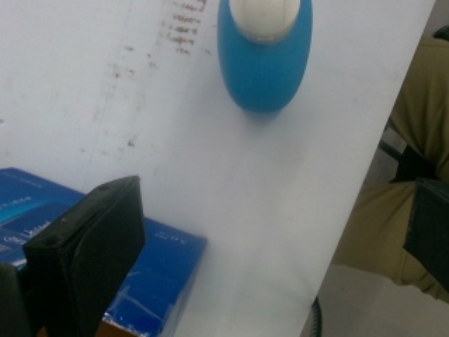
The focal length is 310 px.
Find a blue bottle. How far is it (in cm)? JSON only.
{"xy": [263, 44], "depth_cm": 14.7}
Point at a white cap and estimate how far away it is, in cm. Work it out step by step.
Pixel: (263, 17)
Opposite edges: (235, 21), (293, 21)
Span in pixels = 293 - 235 = 58 px
Physical span: about 2.7 cm
Depth = focal length * physical span / span in pixels = 310 * 2.7 / 58 = 14.4 cm
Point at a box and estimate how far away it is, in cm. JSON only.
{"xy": [4, 202], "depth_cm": 26.9}
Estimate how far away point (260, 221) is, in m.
0.344
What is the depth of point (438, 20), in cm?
89.4
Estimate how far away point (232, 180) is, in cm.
34.0
